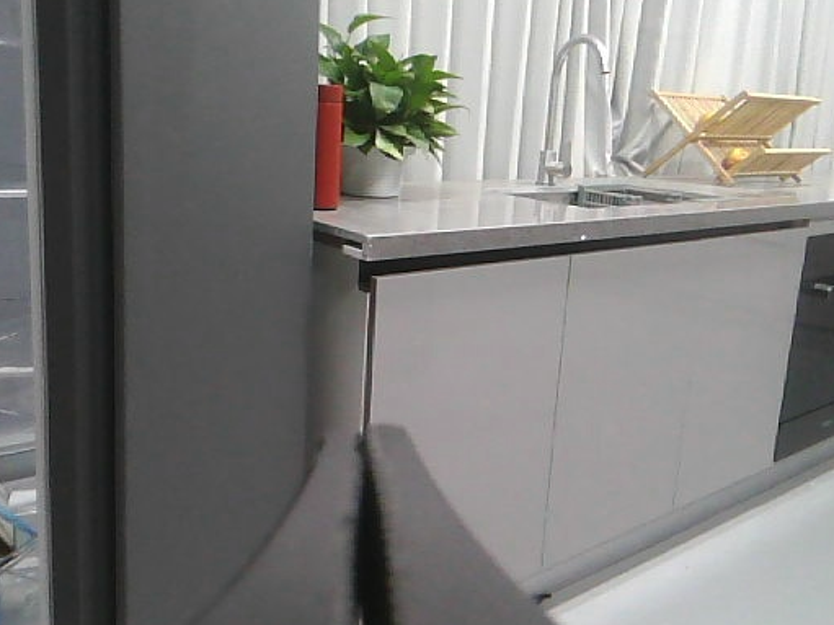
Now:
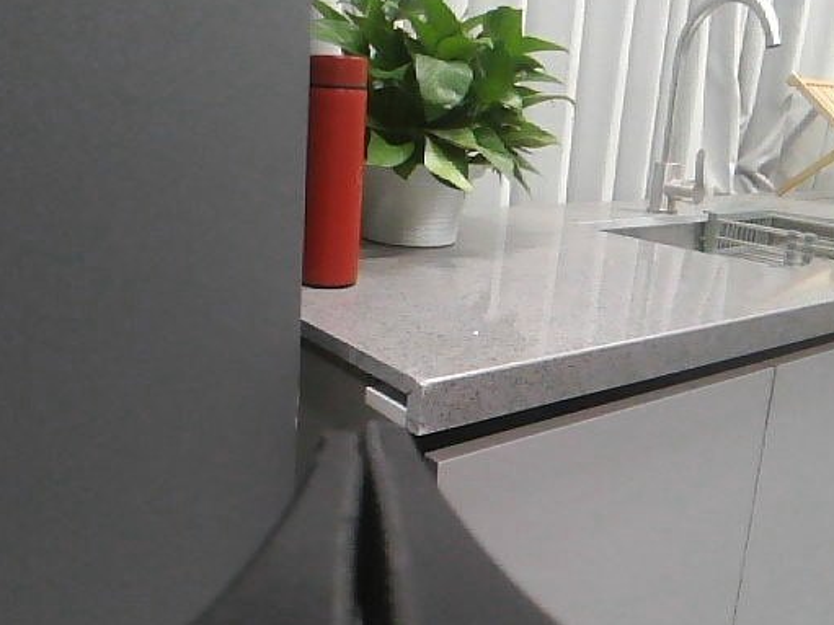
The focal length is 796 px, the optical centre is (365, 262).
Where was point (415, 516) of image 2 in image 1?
on the gripper
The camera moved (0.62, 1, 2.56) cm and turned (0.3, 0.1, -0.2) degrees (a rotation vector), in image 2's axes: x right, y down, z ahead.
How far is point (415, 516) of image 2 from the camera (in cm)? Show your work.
In image 1: it moves with the camera, so can't triangulate
Depth by eye ≈ 8.8 cm
